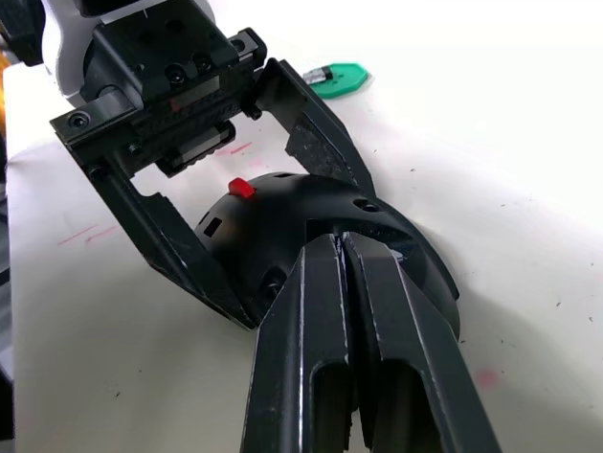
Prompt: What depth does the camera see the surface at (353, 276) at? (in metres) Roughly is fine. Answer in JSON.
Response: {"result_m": 0.07}

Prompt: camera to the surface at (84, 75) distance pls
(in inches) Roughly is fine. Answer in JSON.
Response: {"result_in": 5}

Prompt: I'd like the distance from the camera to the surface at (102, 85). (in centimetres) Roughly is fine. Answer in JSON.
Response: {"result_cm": 12}

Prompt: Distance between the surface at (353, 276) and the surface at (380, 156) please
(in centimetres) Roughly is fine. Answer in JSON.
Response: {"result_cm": 11}

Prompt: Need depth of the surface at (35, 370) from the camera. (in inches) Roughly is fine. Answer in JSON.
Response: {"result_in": 5}

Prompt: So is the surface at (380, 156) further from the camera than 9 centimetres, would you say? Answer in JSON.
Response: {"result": true}

